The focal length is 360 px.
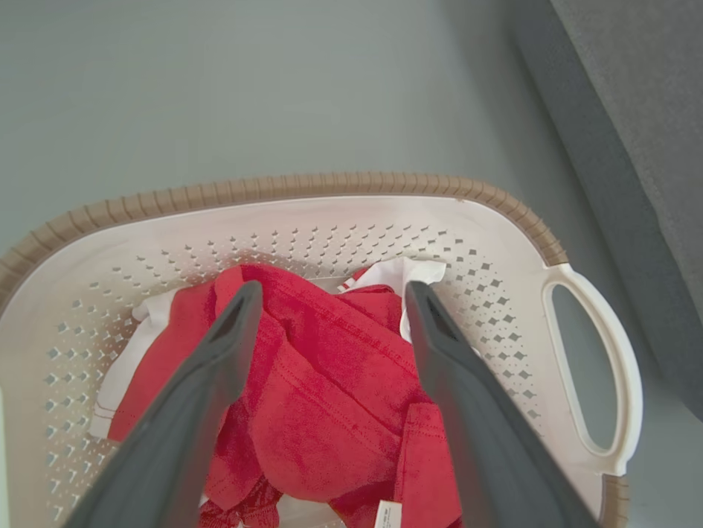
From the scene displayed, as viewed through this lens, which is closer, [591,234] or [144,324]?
[144,324]

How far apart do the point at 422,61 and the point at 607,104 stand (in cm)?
18.4

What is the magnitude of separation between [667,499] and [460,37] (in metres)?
0.503

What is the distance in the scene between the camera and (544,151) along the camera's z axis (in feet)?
1.205

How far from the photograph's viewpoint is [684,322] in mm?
276

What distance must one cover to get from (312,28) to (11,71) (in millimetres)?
280

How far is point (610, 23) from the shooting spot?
27.1 cm

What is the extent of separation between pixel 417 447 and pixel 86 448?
19.4cm

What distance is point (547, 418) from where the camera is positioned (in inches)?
8.05

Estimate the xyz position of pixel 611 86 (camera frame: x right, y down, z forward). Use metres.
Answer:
(0.198, -0.135, 0.282)

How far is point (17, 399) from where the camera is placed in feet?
0.525

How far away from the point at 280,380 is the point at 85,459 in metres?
0.120

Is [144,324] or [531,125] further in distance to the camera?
[531,125]

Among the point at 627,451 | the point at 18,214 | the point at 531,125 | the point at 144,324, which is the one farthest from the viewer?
the point at 531,125

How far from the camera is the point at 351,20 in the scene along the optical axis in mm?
401

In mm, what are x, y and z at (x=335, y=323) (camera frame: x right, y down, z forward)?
(-10, 39, 235)

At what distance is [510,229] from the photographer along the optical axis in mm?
211

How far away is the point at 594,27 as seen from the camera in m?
0.281

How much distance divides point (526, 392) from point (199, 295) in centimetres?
21.4

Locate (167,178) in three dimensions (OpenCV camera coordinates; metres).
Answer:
(-0.161, -0.075, 0.308)

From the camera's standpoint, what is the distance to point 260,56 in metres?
0.361

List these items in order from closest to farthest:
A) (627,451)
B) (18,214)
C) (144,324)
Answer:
(627,451)
(144,324)
(18,214)

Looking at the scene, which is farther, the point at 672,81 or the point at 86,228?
the point at 672,81
